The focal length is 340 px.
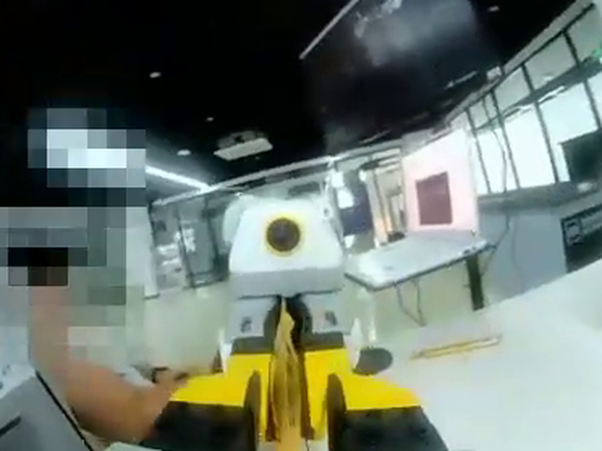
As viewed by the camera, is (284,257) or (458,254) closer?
(284,257)

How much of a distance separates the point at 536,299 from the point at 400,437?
65.7 centimetres

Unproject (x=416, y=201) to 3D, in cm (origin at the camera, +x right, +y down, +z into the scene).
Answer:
(31.4, -6.4, 89.0)

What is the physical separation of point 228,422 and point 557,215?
8.074 ft

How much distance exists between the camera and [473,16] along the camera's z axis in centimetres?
49.1

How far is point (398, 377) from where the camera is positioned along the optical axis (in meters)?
0.46

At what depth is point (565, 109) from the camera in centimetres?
279.0

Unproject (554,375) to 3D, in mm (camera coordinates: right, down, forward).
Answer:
(313, 191, 305)

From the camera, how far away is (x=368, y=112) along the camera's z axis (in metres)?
0.85

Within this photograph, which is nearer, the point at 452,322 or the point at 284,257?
the point at 284,257

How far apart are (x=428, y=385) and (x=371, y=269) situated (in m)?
0.34

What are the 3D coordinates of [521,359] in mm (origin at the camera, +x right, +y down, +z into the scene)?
(308, 192, 377)

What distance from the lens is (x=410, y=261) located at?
69.0 cm

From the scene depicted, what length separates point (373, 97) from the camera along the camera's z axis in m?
0.82

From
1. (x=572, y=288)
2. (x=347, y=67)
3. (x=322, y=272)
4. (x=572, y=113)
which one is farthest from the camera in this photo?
(x=572, y=113)

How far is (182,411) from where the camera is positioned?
3.21 inches

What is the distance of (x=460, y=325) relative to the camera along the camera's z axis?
0.58 m

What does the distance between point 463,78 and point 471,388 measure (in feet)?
1.79

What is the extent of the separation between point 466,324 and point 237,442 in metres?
0.61

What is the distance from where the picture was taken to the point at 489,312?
1.903 ft

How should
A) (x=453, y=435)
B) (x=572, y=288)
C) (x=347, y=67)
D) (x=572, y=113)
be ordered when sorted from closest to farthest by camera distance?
(x=453, y=435), (x=572, y=288), (x=347, y=67), (x=572, y=113)

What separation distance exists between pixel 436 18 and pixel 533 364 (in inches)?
25.46
